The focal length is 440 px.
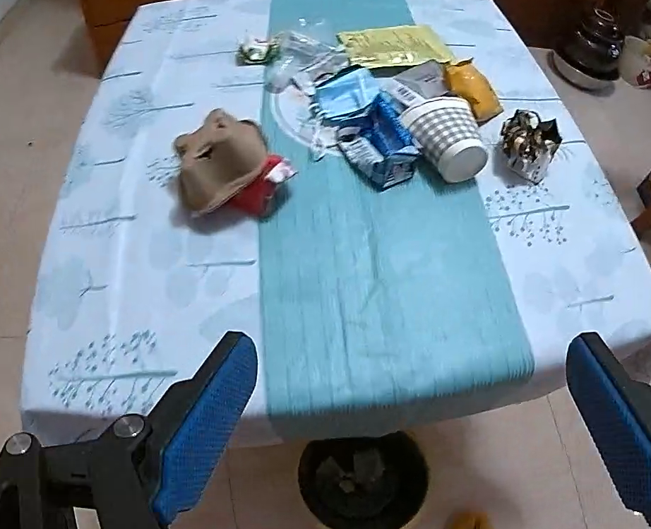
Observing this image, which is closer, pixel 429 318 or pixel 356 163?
pixel 429 318

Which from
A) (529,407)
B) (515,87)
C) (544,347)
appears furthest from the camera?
(529,407)

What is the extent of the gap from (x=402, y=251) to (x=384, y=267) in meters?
0.025

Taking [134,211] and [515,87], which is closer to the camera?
[134,211]

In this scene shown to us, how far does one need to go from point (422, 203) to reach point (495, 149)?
0.128 meters

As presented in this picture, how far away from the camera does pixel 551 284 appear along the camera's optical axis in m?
0.380

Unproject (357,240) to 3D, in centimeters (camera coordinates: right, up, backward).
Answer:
(3.0, 2.2, -40.3)

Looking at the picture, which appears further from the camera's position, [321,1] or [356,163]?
[321,1]

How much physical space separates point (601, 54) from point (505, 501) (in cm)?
172.8

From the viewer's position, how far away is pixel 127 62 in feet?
1.774

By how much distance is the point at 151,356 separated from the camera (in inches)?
13.68

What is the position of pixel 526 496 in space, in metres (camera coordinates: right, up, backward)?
(0.425, -0.543, -0.815)

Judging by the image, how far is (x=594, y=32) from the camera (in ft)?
4.518

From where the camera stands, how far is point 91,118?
0.484m

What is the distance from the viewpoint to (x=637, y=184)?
1.291 meters

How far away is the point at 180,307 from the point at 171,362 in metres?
0.050

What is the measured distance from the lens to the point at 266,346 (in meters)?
0.354

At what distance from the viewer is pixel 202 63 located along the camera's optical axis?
53.2 cm

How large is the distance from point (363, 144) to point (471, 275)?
17.7 centimetres

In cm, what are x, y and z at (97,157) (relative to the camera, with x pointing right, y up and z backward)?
(-27.2, 11.5, -45.2)

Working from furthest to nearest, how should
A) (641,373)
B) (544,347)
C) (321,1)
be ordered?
(321,1) → (641,373) → (544,347)

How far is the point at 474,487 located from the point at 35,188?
1582mm

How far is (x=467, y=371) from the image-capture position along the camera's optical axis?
1.120 feet
